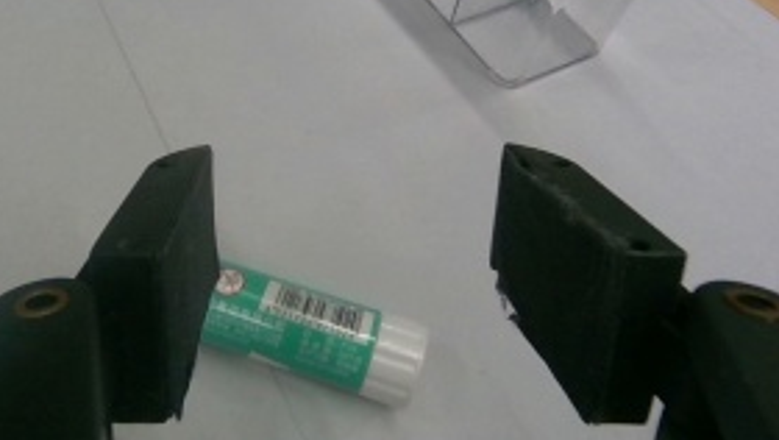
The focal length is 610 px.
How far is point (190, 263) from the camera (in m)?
0.085
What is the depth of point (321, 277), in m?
0.210
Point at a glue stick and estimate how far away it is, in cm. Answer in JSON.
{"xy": [349, 346], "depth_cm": 17.3}
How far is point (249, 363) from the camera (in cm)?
19.1
